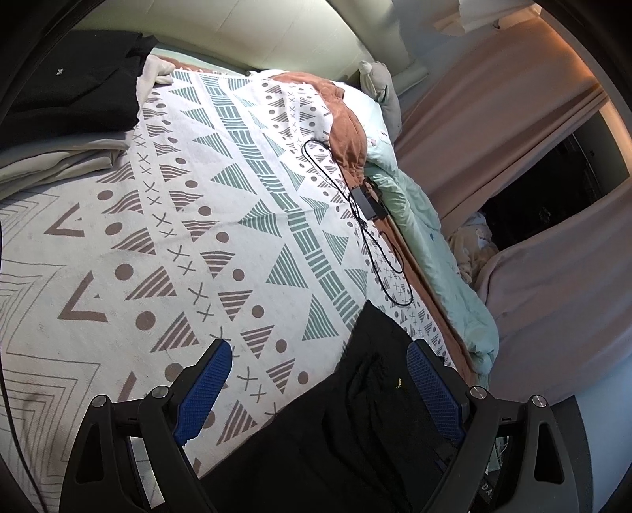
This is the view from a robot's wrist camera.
Prompt: Distance of the surface at (360, 256) from the lens?
Response: 50.5 centimetres

Prompt: The surface at (494, 316) to the surface at (360, 256), how far?
Response: 124.7 centimetres

Prompt: depth check: the surface at (488, 268) vs the surface at (246, 413), which is farther
Response: the surface at (488, 268)

